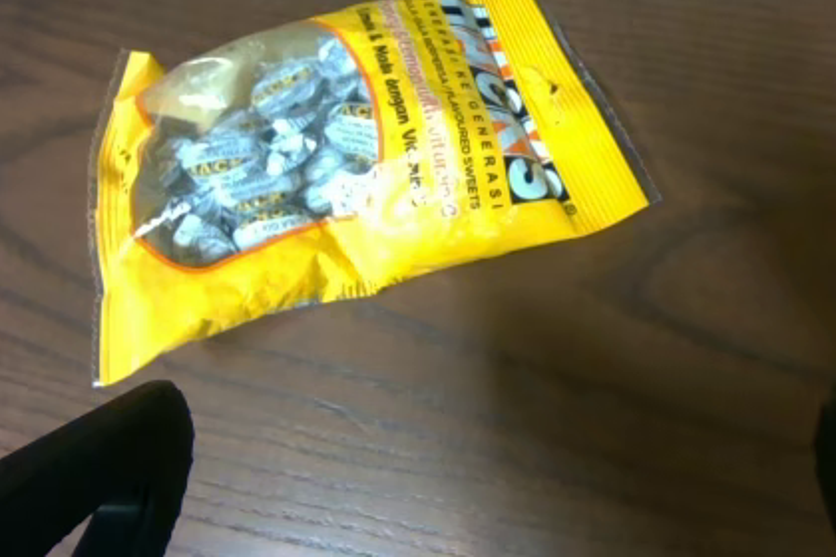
1. Set the gripper width for the yellow candy bag at x=327, y=140: how wide is it? No need to be exact.
9 centimetres.
2. The yellow candy bag at x=327, y=140: how long? No need to be exact.
16 centimetres.
3. depth from camera for the yellow candy bag at x=327, y=140
No need to be exact.
19 centimetres.
